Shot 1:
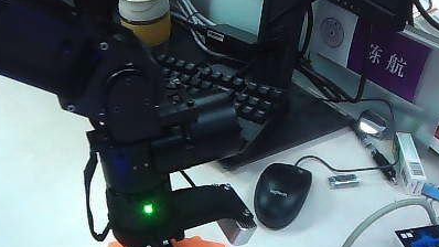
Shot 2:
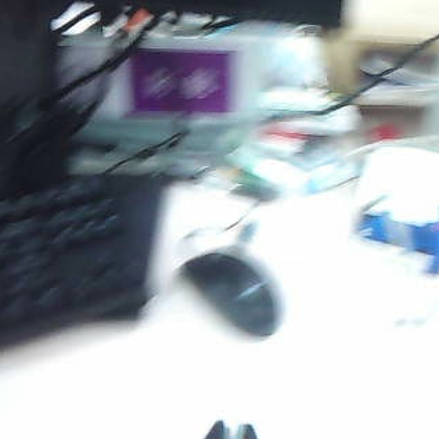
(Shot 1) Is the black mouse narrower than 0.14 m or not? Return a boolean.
True
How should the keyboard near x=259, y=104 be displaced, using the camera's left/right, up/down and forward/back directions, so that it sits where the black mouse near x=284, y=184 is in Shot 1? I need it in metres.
Right by 0.012 m, then down by 0.108 m, then back by 0.092 m
